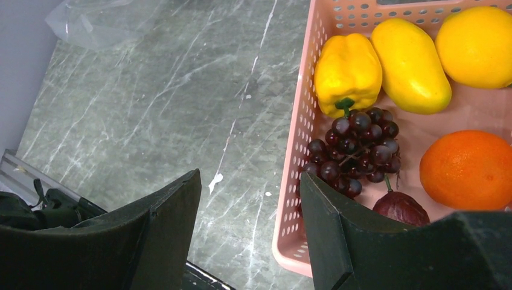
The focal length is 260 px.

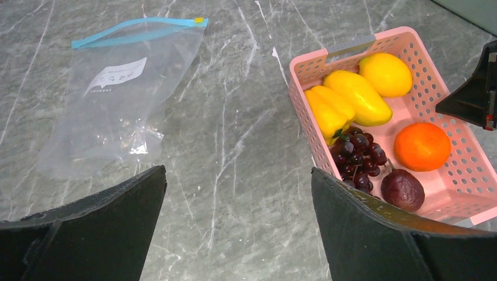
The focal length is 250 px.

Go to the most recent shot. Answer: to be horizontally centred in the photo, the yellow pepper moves left.
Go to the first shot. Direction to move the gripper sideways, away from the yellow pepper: left.
